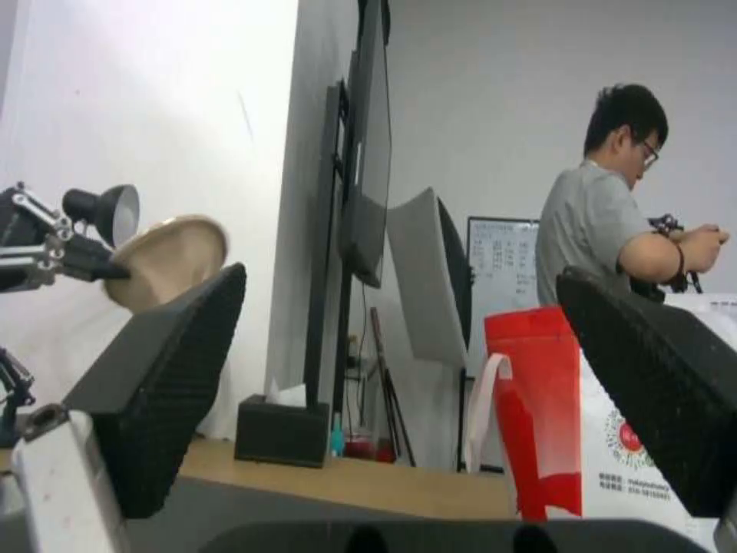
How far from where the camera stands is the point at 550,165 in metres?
3.061

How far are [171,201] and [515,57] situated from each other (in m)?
3.128

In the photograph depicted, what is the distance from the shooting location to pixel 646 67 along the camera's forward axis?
9.780ft

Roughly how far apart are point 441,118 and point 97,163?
2.778 m

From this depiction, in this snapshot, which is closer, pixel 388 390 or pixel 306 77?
pixel 306 77

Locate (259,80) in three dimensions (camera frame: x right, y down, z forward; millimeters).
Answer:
(-307, -420, 1025)

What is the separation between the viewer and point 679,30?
2953 mm

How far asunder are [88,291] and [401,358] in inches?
97.54

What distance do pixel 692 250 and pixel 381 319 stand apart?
94.25 inches

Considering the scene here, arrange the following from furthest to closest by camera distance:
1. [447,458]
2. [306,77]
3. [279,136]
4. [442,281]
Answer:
1. [447,458]
2. [442,281]
3. [306,77]
4. [279,136]

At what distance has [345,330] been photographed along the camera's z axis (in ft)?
5.288

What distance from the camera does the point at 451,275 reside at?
72.27 inches

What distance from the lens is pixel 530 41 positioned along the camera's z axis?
3201mm

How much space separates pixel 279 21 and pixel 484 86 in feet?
8.704

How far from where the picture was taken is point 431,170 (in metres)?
3.269

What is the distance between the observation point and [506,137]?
315.7cm

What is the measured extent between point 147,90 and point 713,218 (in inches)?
143.04

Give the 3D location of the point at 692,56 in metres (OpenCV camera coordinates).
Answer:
(2.545, -1.343, 2.916)

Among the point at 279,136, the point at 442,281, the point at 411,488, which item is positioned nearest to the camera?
the point at 411,488

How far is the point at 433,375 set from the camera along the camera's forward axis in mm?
3148

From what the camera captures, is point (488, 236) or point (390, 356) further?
point (390, 356)

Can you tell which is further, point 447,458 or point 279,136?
point 447,458

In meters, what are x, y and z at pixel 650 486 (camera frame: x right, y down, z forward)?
(0.263, 0.143, 0.346)
